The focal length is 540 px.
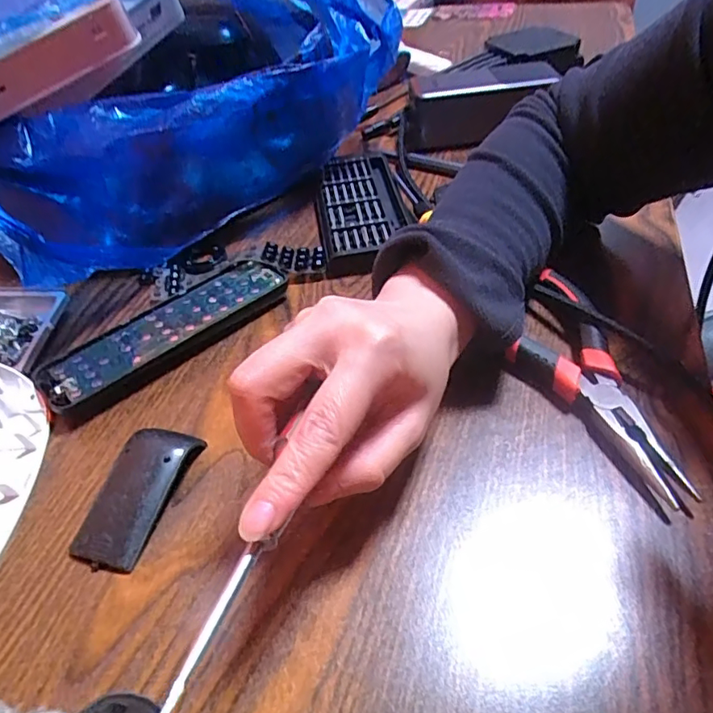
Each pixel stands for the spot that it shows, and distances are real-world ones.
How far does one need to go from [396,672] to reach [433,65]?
1.948 ft

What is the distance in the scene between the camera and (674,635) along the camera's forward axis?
0.647 ft

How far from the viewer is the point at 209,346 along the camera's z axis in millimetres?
330

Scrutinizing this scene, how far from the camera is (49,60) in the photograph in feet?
1.12

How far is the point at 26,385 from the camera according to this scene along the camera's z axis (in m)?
0.30

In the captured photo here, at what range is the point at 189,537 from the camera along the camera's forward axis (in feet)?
0.80

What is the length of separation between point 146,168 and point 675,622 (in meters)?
0.39

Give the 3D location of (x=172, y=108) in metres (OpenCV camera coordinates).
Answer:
(-0.119, -0.160, 0.349)

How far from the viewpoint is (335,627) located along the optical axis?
21.0 centimetres

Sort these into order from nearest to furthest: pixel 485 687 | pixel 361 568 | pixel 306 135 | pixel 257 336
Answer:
pixel 485 687 < pixel 361 568 < pixel 257 336 < pixel 306 135

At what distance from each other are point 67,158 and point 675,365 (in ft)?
1.29

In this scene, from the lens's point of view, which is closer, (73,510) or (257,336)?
(73,510)

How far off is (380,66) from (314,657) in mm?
428

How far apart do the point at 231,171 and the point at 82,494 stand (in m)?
0.25

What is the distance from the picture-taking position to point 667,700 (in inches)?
7.24

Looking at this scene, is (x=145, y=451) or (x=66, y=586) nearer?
(x=66, y=586)

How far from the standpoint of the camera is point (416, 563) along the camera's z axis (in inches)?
8.91

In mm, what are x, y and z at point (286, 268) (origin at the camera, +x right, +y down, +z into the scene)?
(-48, -60, 369)

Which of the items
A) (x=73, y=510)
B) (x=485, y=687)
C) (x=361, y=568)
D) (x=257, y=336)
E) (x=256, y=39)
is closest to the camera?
(x=485, y=687)

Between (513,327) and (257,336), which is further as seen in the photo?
(257,336)

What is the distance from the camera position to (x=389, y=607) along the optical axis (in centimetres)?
21.4

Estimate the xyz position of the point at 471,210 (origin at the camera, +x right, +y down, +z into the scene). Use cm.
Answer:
(6.3, -8.0, 29.5)

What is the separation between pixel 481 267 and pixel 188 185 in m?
0.24
